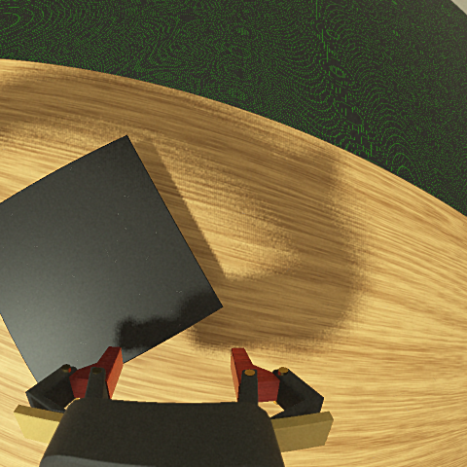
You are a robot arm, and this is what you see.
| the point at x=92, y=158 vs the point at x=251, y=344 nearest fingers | point at x=251, y=344 |
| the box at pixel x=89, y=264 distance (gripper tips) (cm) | 7.8 |
